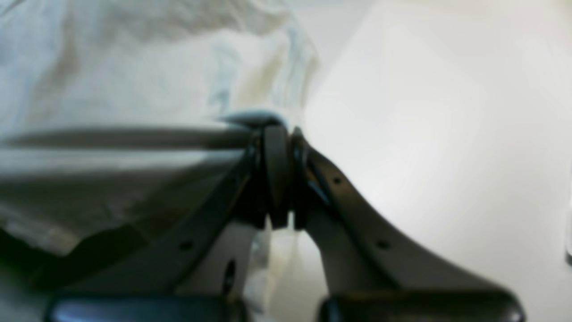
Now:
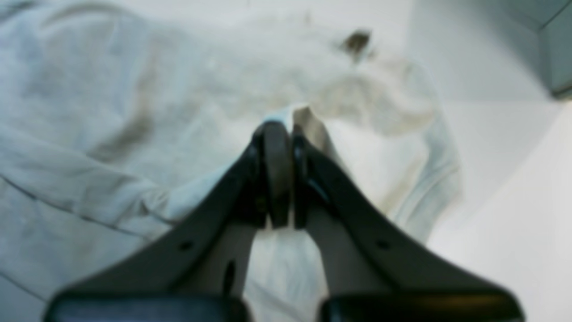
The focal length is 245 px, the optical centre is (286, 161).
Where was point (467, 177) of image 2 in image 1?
[327, 46]
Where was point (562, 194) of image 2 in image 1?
[390, 46]
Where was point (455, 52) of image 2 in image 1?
out of view
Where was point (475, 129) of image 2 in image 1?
[327, 20]
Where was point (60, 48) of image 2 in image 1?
out of view
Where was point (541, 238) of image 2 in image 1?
[382, 71]
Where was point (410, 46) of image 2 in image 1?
out of view
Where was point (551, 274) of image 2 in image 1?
[393, 89]
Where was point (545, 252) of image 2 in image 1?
[386, 78]
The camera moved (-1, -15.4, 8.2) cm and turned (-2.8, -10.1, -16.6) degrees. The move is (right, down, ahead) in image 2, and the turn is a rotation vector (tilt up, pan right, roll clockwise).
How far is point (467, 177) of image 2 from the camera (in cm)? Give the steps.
Match in image 1: (327, 46)
Lens distortion: small
Without the rotation = (327, 46) rotated by (2.8, 10.1, 16.6) degrees = (411, 48)
Shift in y = 48 - 177 = -129 px
Pixels from centre = 48 - 161 = -113 px
Depth = (focal length * move down - pixels from centre * move ahead) / shift = (245 * (-15.4) - (-113) * 8.2) / (-129) = (-3773 - (-926.6)) / (-129) = -2846.4 / (-129) = 22.1 cm
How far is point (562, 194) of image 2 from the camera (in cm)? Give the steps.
Match in image 1: (390, 46)
Lens distortion: too large to triangulate
Estimated depth ~ 22.7 cm
